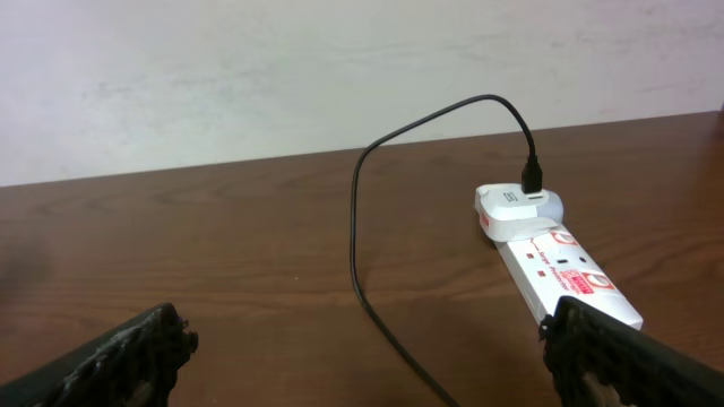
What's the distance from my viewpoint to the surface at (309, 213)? 18.0 inches
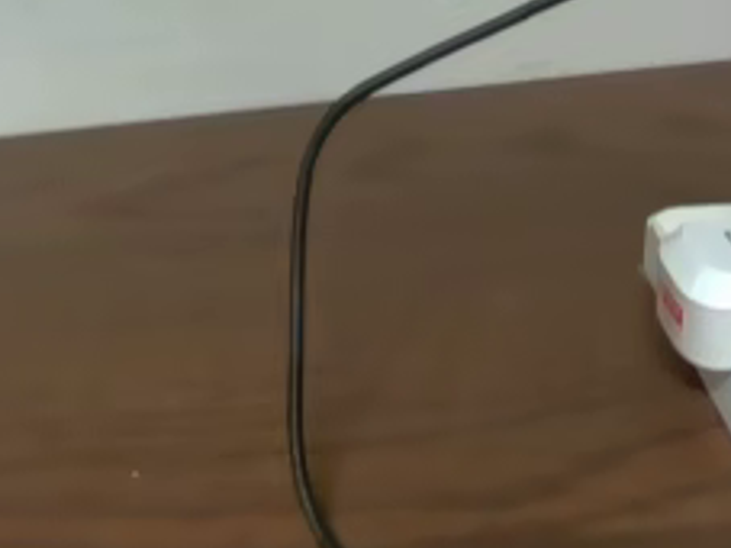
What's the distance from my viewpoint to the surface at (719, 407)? 13.8 inches
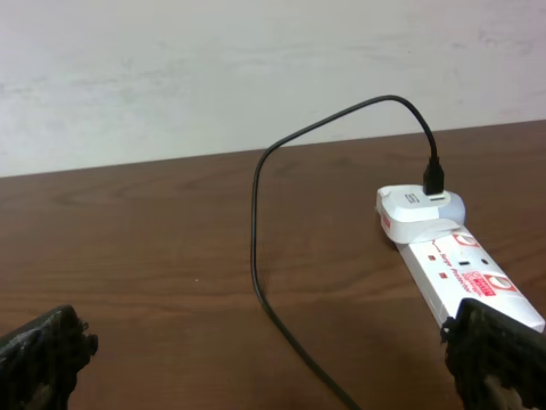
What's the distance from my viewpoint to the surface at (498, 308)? 10.5 inches
